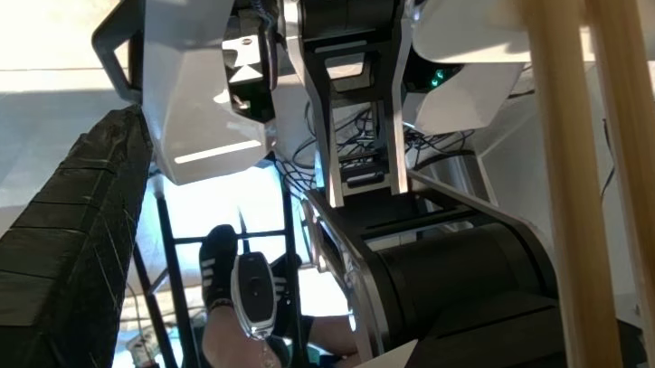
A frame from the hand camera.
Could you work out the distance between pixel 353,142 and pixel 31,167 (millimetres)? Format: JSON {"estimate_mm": 844}
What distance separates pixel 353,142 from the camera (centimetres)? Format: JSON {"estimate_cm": 86.2}
